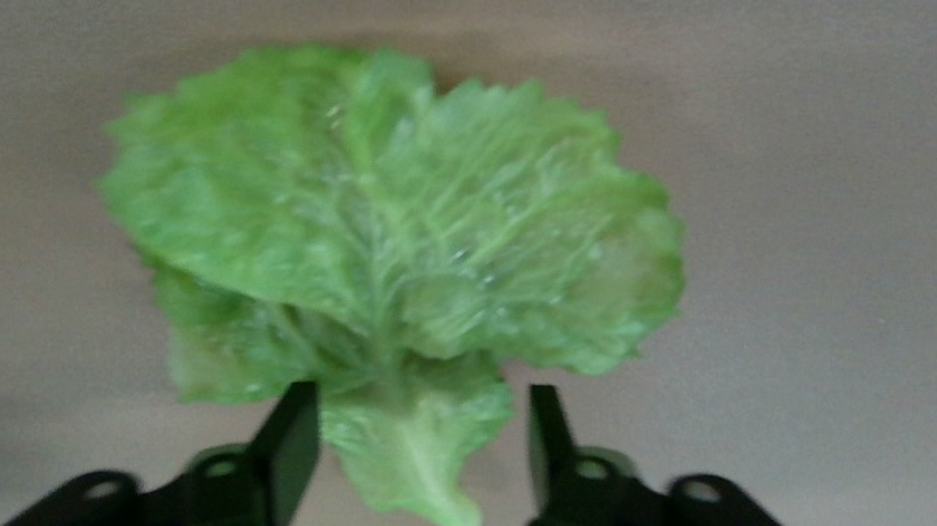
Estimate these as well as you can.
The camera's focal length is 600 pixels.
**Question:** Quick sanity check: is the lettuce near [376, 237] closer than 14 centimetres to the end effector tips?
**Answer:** yes

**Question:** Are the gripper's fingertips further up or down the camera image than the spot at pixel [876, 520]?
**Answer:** up

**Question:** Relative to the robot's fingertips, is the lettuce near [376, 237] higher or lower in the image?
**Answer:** higher

